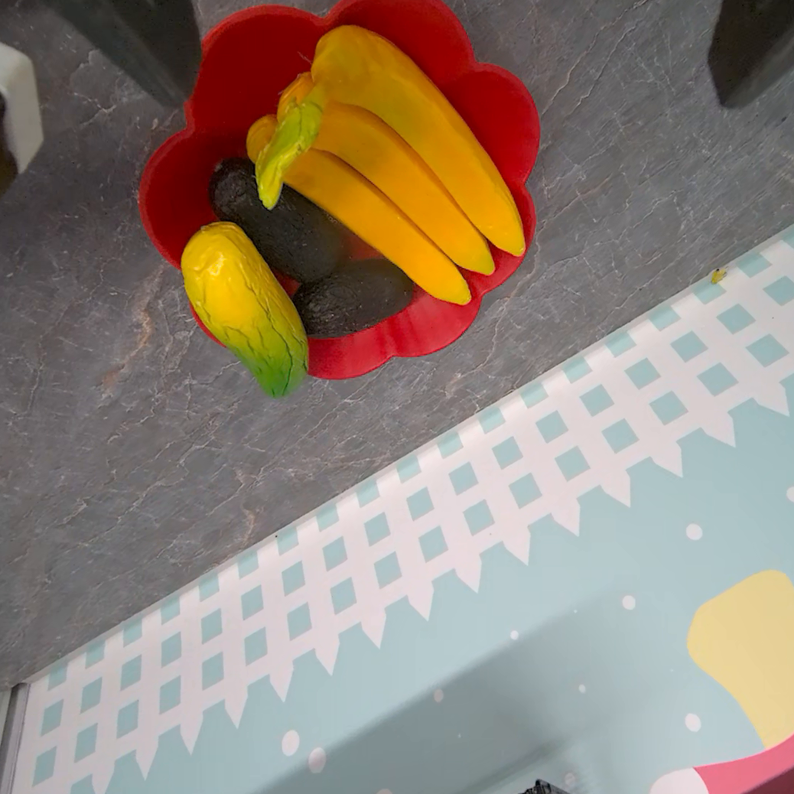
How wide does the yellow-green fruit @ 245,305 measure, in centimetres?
4.9 cm
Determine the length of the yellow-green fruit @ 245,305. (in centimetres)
11.4 cm
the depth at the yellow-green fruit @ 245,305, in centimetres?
30.6 cm
